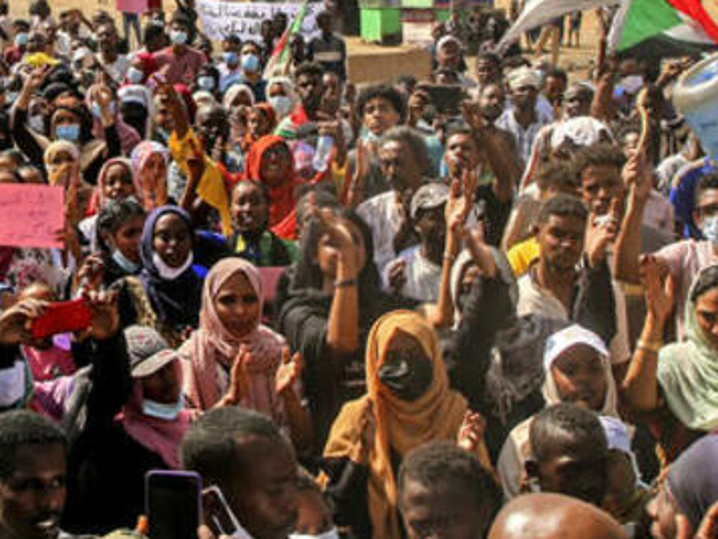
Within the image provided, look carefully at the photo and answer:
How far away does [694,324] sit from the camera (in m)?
5.25

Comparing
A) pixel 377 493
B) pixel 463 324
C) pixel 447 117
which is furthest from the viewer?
pixel 447 117

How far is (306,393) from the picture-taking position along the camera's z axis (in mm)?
5545

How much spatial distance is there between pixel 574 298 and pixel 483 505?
2.33 metres

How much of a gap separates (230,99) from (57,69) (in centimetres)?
160

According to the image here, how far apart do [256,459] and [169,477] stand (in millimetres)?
203

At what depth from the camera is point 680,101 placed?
5.48 m

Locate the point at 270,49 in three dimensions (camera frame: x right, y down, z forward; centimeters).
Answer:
(-93, -233, 1684)

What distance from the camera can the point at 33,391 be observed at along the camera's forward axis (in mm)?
4818

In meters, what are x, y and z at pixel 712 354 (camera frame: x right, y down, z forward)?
(1.08, 0.26, 5.18)

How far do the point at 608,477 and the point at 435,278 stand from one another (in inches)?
101

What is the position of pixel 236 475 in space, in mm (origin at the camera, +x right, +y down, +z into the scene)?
(-256, 427, 3347)

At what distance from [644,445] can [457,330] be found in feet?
2.76

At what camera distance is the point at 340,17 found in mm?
27272

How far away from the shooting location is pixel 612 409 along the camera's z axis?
15.9 ft

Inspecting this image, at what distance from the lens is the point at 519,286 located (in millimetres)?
5917

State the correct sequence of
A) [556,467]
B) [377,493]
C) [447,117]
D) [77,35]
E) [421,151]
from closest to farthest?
[556,467]
[377,493]
[421,151]
[447,117]
[77,35]

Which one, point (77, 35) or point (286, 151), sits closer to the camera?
point (286, 151)

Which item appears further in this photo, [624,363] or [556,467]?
[624,363]

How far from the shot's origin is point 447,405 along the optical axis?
4.79m

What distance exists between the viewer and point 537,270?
230 inches

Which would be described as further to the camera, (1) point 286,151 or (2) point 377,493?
(1) point 286,151

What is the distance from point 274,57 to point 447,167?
5690 mm
